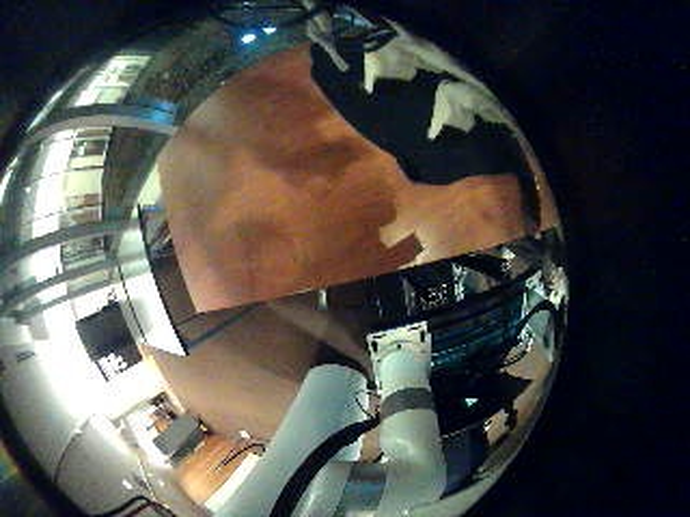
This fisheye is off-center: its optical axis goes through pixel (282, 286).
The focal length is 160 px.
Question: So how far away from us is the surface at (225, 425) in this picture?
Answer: Around 2.952 m

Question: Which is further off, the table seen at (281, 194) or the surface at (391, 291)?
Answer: The surface at (391, 291)

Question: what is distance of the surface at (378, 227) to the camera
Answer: Around 0.213 m

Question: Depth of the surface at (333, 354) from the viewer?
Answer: Around 1.133 m

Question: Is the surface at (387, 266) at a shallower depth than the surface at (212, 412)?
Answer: Yes

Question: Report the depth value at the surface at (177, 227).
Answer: Around 0.424 m

